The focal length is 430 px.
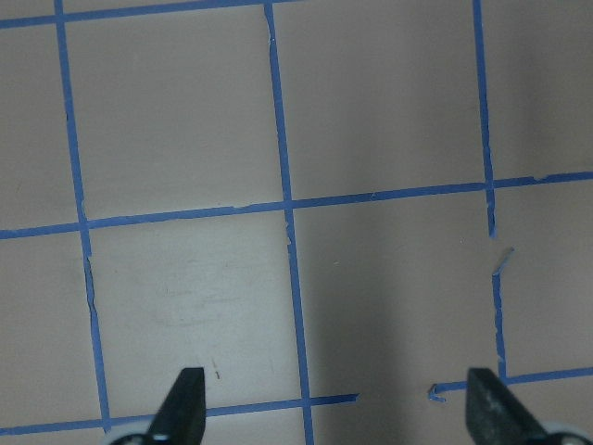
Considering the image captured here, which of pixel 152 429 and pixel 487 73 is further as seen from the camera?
pixel 487 73

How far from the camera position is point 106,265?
19.76 inches

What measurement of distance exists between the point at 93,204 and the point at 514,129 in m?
0.501

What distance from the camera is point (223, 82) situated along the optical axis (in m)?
0.495

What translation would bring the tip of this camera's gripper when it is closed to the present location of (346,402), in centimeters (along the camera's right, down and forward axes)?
(4.4, 15.7, 35.7)

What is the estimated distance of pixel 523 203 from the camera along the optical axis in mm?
511

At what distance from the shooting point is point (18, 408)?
507mm

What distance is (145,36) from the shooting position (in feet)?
1.609

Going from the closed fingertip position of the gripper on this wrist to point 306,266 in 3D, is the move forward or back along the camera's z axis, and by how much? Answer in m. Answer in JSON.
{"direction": "forward", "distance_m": 0.348}

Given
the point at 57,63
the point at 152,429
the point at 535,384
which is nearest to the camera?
the point at 152,429

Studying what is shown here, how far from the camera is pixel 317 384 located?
20.28 inches

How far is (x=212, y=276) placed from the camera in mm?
506

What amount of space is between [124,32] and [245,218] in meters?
0.252

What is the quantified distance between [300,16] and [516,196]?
1.080 ft

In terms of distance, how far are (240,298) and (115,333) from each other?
6.00 inches

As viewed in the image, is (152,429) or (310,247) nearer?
(152,429)

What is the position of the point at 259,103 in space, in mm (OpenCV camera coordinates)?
(-45, -140, 497)

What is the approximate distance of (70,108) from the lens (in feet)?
1.614

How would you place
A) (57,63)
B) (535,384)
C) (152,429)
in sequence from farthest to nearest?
(535,384), (57,63), (152,429)

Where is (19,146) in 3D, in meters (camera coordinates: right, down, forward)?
(-0.321, -0.090, 0.492)

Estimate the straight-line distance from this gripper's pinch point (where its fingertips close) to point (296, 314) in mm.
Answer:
354

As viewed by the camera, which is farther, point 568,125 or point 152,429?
point 568,125

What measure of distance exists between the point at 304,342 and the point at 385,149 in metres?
0.248

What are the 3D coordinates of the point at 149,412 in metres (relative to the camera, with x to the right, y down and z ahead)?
(-0.178, 0.224, 0.512)

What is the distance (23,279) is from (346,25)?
18.80 inches

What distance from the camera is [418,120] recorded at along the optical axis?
50.3 centimetres

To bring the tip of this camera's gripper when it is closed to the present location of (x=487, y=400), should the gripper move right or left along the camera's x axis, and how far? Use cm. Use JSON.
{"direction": "right", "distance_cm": 4.4}
